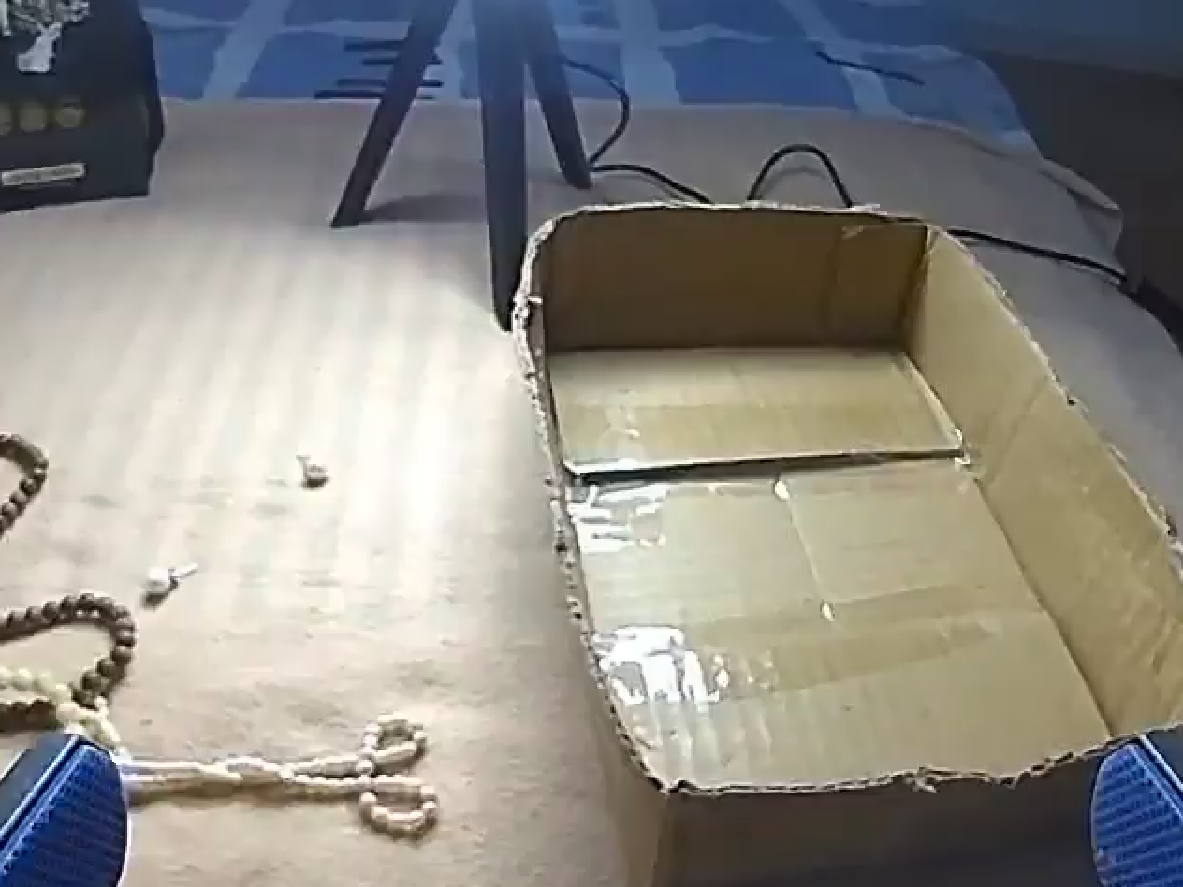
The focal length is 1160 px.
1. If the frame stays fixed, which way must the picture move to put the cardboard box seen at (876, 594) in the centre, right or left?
left
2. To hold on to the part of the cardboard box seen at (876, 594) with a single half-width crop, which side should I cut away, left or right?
left
